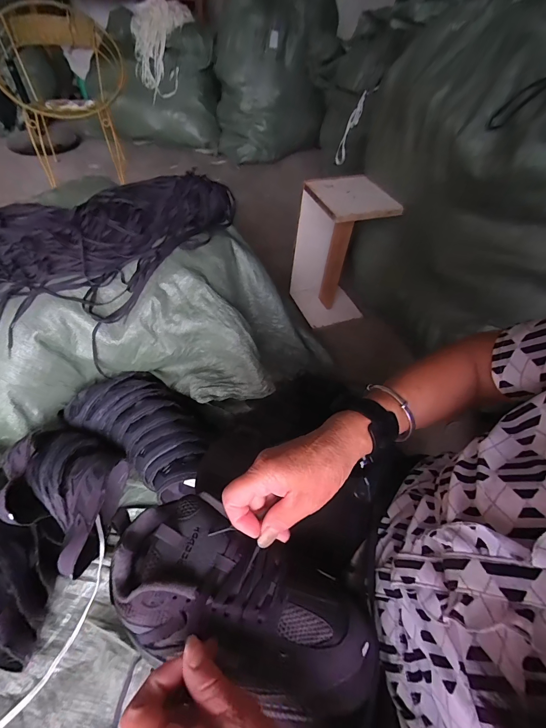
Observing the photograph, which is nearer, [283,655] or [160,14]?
[283,655]

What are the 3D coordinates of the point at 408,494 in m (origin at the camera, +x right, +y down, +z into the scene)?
(0.152, 0.146, 0.359)

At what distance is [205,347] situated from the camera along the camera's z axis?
77.6 centimetres

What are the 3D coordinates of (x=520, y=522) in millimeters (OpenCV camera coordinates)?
(163, 104, 210)

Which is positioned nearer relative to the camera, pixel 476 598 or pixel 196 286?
pixel 476 598

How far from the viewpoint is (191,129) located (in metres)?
2.196

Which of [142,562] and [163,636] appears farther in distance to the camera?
[142,562]

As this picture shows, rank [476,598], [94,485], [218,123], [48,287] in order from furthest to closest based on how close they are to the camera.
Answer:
1. [218,123]
2. [48,287]
3. [94,485]
4. [476,598]

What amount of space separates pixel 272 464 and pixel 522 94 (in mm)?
827

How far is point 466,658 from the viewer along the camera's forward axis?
0.643 feet

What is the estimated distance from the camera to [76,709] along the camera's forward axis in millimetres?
525

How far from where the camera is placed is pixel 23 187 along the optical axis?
1778mm

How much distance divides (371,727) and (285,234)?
149.4 centimetres

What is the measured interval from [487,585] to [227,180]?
274.8cm

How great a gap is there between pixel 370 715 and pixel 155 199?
92.3 centimetres

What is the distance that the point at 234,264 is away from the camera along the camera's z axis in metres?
0.860

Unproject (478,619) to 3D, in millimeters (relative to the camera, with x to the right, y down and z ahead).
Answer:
(125, 156, 195)

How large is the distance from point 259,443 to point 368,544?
14.50 inches

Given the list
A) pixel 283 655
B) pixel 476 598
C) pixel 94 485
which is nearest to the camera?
pixel 476 598

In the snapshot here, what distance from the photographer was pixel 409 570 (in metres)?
0.271

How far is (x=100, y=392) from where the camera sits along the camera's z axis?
0.746 metres

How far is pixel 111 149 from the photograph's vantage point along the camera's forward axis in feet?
5.671

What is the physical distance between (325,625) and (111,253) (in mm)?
753
